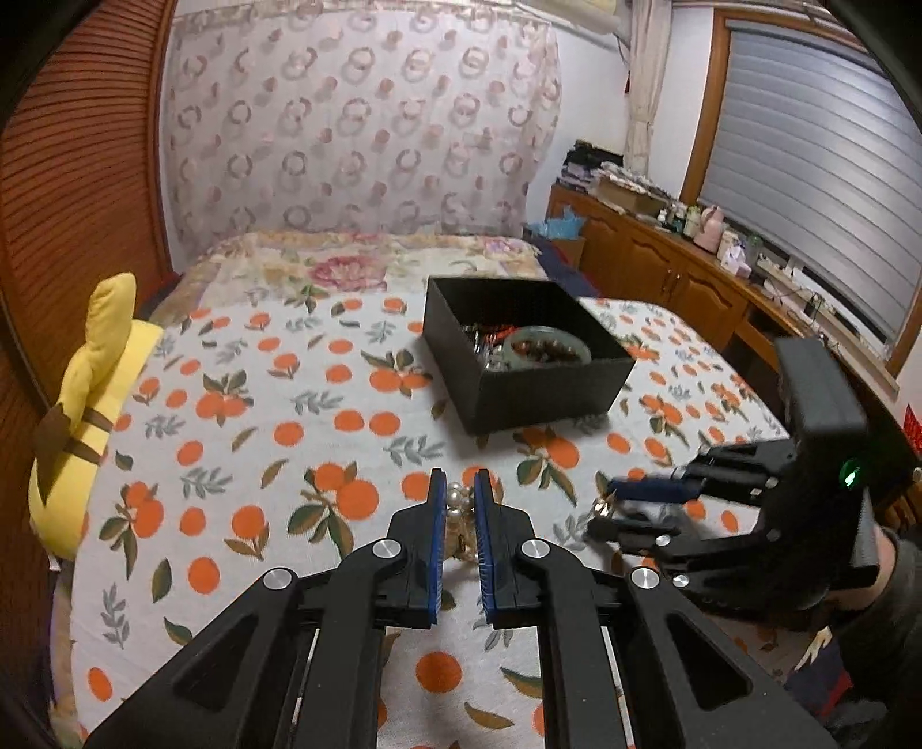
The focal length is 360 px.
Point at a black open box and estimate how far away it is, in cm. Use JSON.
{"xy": [548, 379], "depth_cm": 22.2}
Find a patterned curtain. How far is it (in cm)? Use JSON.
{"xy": [358, 127], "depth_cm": 147.1}
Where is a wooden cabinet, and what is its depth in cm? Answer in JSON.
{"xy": [662, 265], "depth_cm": 138.7}
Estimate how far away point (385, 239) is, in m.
1.273
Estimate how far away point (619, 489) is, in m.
0.204
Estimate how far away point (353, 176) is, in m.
1.659
